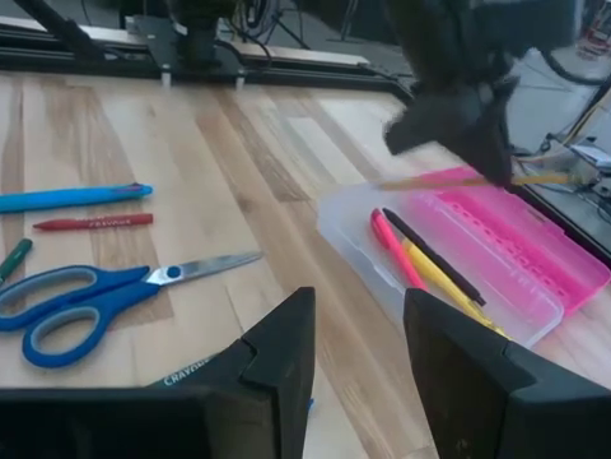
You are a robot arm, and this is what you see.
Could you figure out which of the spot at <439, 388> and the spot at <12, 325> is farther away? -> The spot at <12, 325>.
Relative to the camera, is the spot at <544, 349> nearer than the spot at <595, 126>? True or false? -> True.
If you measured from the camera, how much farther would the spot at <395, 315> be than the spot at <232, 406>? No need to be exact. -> 31 centimeters.
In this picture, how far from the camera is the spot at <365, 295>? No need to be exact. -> 36 centimeters.
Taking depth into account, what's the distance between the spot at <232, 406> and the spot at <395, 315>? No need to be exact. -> 33 centimeters.
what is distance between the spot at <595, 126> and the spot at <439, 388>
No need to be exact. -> 392 centimeters.
